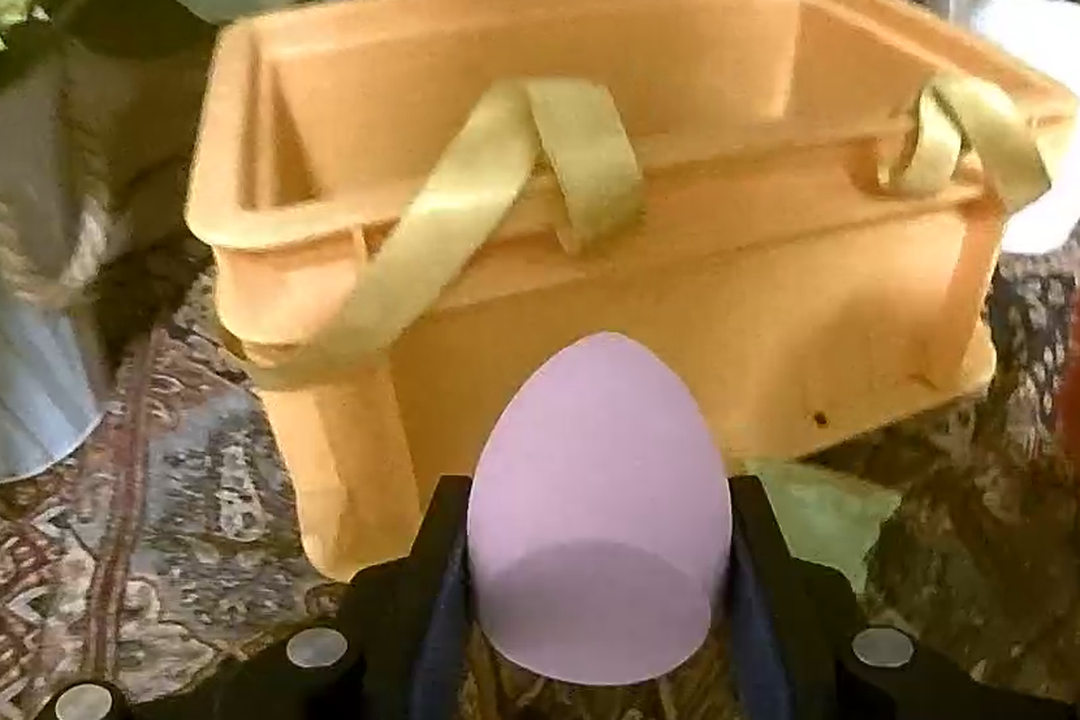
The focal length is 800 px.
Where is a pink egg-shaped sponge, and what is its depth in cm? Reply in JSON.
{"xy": [603, 482], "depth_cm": 9.8}
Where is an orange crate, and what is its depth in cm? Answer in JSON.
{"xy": [819, 306], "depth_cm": 26.5}
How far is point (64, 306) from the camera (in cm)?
26.2
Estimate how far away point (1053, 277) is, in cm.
40.7
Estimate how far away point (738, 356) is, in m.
0.266
